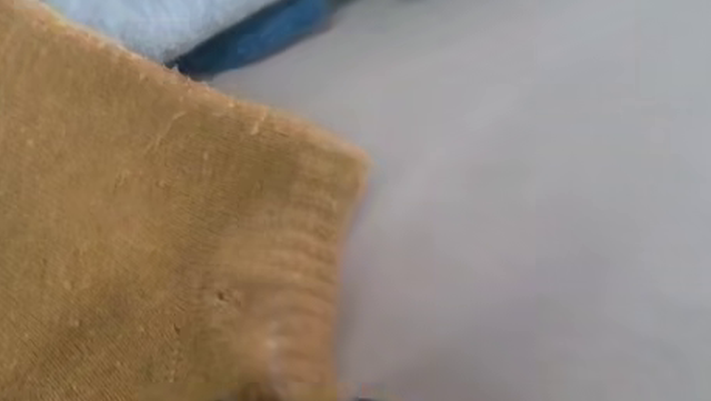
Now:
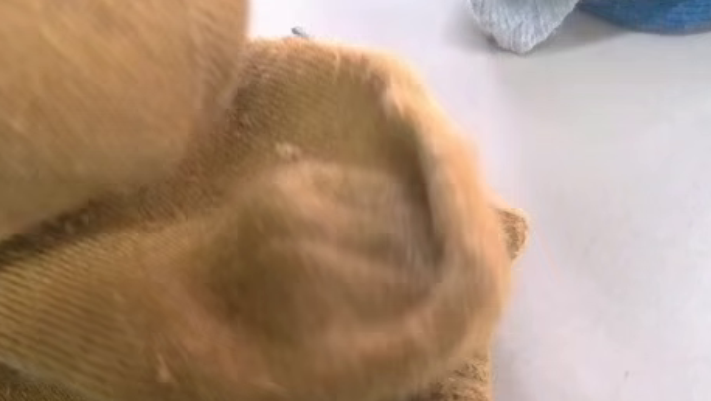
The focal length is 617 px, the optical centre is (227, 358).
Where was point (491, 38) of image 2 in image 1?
hidden
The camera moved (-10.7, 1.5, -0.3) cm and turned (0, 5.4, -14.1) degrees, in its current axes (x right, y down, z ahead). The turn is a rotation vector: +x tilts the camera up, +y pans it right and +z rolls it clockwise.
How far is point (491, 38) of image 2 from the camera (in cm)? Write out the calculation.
Same point in image 1: hidden, so can't triangulate
Estimated depth: about 16.2 cm
